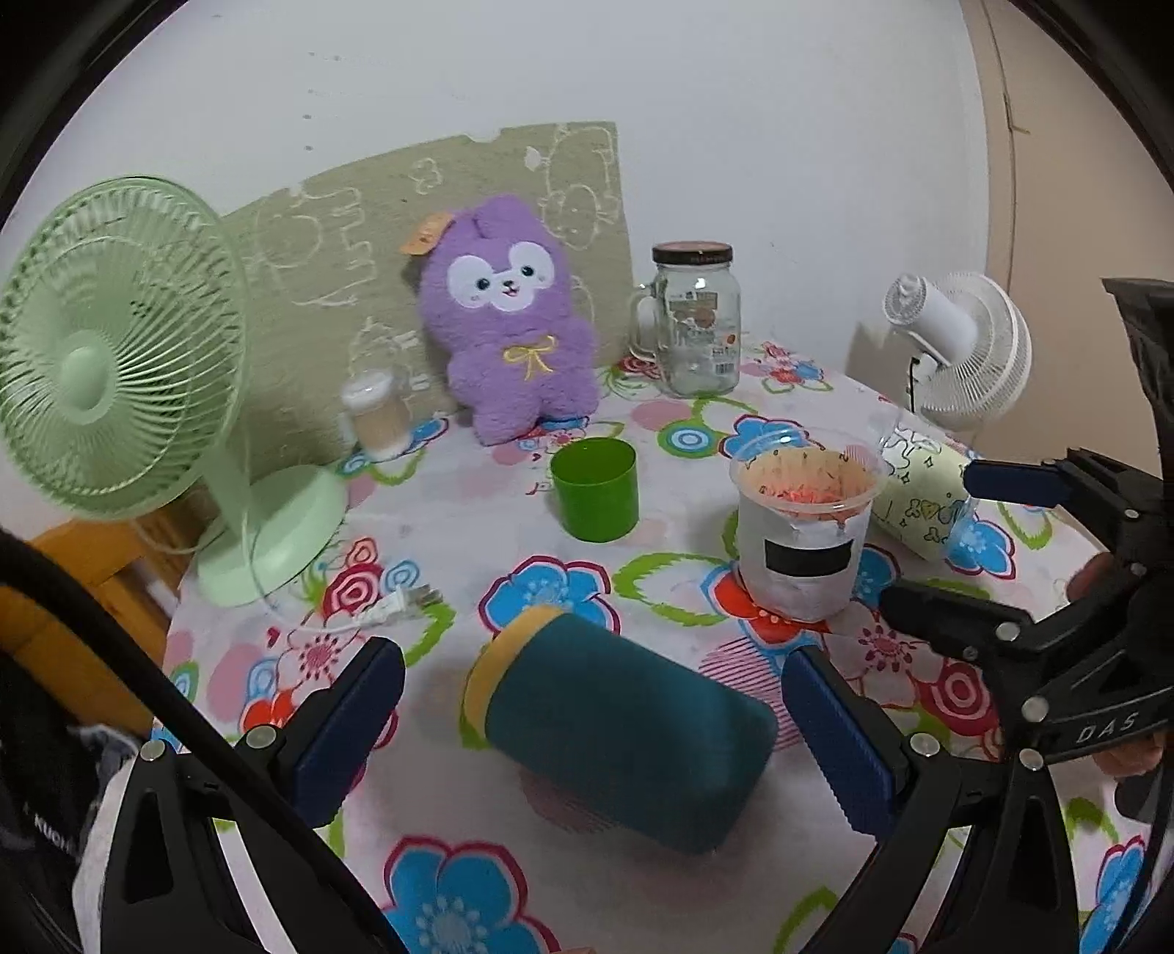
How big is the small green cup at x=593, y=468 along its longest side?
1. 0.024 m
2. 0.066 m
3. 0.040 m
2
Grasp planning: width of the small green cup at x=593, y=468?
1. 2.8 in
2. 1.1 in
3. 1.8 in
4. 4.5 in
3
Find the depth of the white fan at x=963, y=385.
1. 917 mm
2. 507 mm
2
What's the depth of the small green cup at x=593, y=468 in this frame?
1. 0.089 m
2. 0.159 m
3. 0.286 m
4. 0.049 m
3
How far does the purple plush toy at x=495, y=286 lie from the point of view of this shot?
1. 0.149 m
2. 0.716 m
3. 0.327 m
3
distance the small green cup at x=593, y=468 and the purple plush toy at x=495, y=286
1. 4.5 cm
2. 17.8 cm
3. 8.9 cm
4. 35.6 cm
2
